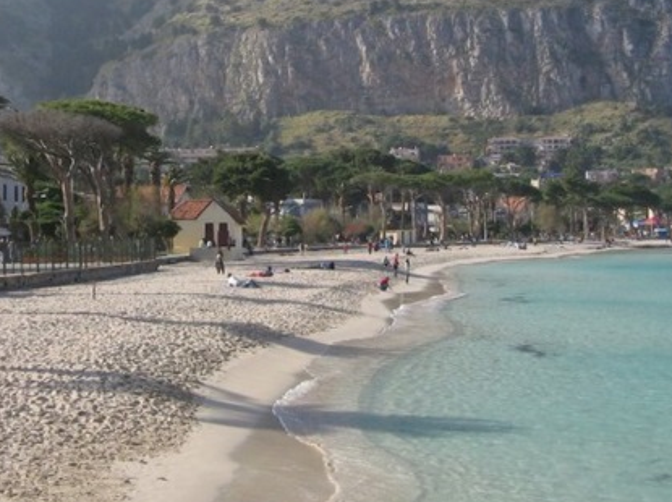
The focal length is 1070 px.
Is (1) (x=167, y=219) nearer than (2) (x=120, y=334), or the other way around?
(2) (x=120, y=334)

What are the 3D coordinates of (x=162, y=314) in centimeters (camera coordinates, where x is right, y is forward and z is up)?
(-420, 2577, -155)

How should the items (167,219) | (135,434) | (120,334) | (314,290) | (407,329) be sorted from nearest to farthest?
(135,434), (120,334), (407,329), (314,290), (167,219)

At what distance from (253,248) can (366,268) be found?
16891mm

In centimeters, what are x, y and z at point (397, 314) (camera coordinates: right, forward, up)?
(197, 3456, -205)

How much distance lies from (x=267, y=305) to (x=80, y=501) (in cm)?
2158

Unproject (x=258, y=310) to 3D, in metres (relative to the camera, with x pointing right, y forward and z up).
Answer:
(-2.15, 29.47, -1.63)

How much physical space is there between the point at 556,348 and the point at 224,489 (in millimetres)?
16409

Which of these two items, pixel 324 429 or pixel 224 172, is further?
pixel 224 172

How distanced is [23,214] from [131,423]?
168 ft

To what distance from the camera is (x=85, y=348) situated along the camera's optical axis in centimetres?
1857

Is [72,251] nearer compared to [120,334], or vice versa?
[120,334]

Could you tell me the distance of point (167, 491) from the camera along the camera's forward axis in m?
10.7

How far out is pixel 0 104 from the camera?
44.1m

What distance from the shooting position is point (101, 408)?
13689 mm

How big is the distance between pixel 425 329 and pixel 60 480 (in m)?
20.3

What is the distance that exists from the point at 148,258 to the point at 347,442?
37.3 m

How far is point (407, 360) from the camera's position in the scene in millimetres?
23041

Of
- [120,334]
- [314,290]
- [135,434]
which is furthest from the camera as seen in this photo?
[314,290]

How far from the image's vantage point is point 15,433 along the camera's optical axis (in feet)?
39.0

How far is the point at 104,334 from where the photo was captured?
21.0m

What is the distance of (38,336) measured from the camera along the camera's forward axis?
65.4 ft

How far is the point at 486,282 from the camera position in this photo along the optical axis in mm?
56027
